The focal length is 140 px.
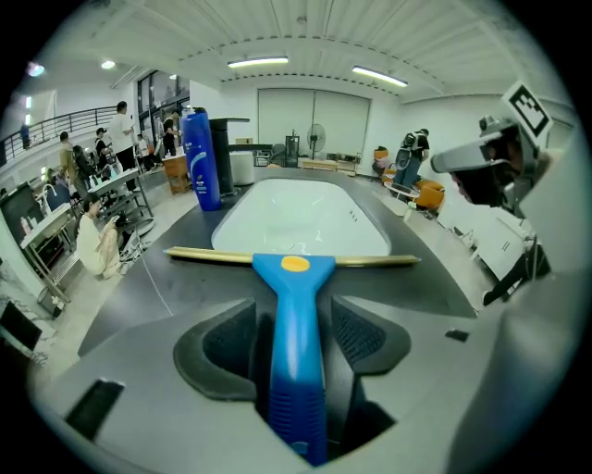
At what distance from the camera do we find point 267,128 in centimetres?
378.2

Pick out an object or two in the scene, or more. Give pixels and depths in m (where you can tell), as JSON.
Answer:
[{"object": "handle", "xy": [296, 324]}, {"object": "bottle", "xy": [201, 159], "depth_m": 0.205}]

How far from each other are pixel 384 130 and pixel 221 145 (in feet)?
18.26

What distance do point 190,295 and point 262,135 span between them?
5.04 m

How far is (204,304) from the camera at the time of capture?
4.72 inches

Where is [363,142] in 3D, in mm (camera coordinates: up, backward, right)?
(3014, -3886, 2321)

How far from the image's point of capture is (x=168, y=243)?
0.592ft

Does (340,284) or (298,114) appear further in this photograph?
(298,114)

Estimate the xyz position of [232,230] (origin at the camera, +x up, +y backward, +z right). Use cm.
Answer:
(0.4, -24.0, -11.2)

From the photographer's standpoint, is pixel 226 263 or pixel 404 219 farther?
pixel 404 219

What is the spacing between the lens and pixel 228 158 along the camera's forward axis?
29.3 cm

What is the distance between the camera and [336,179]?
1.816 ft

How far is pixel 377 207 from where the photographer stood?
33.3 cm

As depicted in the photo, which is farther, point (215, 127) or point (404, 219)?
point (404, 219)

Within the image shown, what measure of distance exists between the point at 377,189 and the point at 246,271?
411.7 centimetres

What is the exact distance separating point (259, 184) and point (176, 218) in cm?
195.8

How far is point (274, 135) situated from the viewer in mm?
3908

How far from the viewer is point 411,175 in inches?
82.40
